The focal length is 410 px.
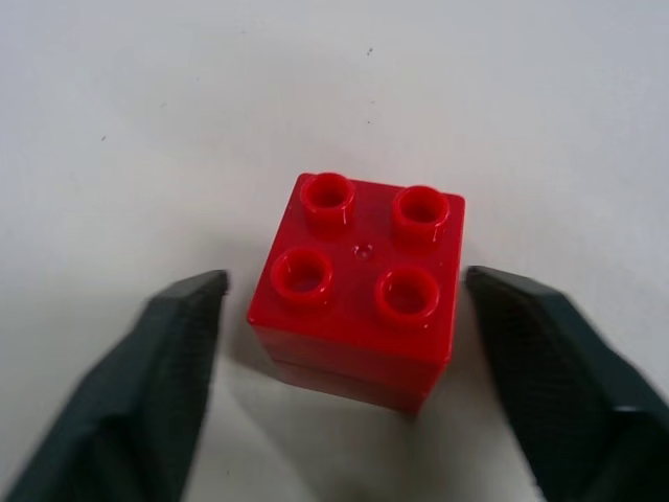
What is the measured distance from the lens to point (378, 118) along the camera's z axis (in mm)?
144

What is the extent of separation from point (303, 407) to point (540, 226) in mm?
85

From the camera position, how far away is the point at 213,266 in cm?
11.8

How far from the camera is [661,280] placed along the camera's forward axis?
109 mm

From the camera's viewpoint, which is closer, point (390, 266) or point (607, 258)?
point (390, 266)

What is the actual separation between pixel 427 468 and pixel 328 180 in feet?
0.220

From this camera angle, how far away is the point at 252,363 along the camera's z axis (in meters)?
0.106

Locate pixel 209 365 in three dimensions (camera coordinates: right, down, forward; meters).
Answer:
(-0.025, 0.024, 0.085)

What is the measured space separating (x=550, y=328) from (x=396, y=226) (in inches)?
1.24

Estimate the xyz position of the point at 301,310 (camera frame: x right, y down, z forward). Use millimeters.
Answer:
(-5, 10, 72)

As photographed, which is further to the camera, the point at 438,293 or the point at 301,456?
the point at 301,456

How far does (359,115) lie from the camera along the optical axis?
14.5 centimetres

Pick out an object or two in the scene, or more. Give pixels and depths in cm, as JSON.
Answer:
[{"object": "red cube", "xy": [361, 288], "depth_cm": 7.5}]

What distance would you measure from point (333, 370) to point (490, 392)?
41 mm

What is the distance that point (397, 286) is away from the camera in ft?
0.240

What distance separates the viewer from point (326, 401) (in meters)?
0.101

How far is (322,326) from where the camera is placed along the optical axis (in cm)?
7.1

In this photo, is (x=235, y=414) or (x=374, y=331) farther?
(x=235, y=414)
